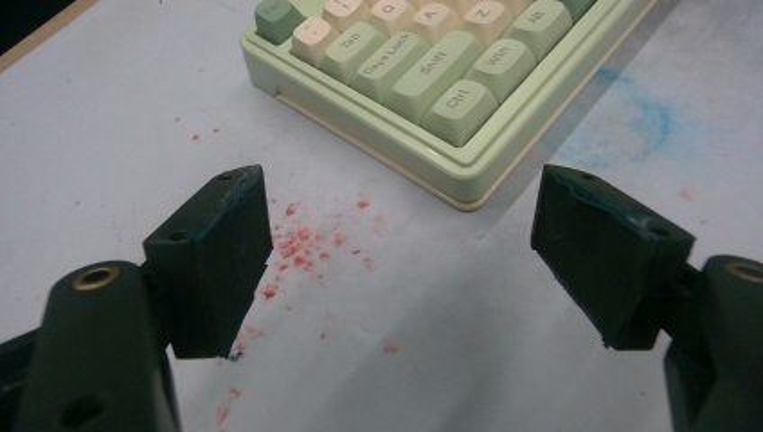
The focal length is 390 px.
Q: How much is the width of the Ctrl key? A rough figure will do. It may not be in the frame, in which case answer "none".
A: ~22 millimeters
